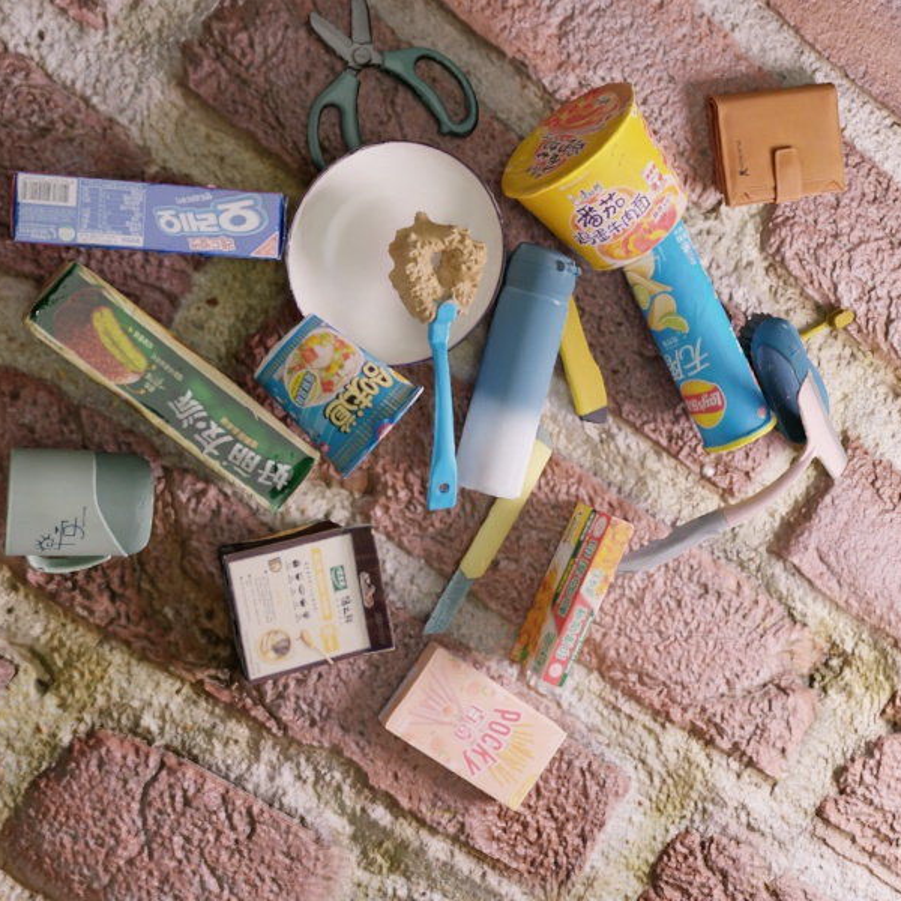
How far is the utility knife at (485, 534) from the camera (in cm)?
123.1
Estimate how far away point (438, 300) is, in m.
1.125
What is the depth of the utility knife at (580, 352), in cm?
124.5
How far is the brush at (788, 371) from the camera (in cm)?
128.1
